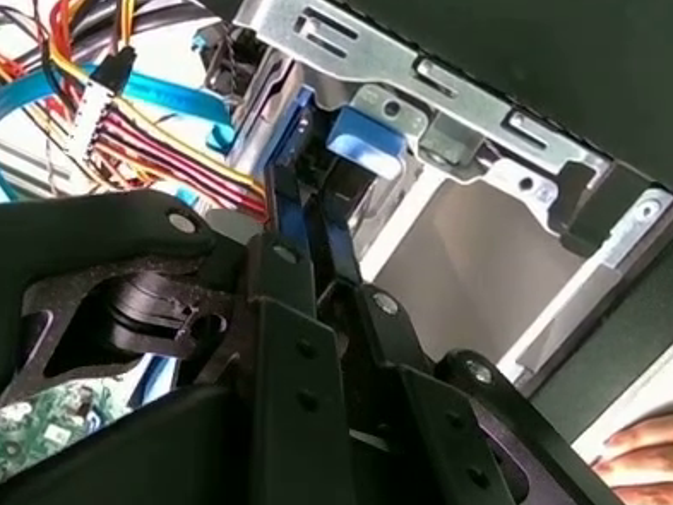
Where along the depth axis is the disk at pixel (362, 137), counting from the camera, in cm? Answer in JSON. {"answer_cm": 14.7}
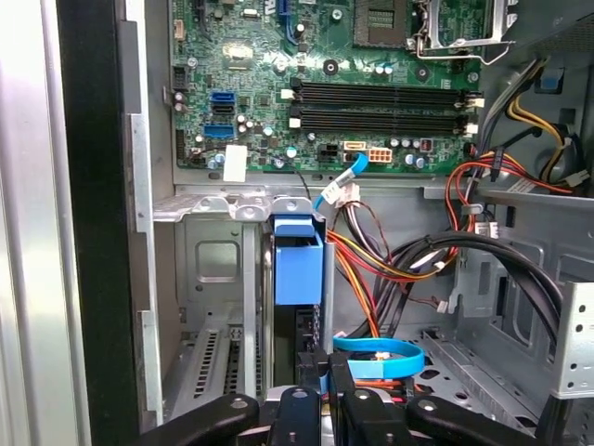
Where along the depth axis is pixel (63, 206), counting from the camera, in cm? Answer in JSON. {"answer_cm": 13.0}
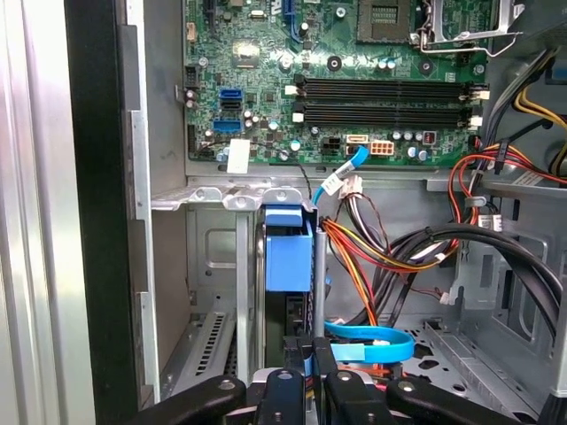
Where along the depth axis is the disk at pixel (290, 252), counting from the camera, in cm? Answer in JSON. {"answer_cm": 16.0}
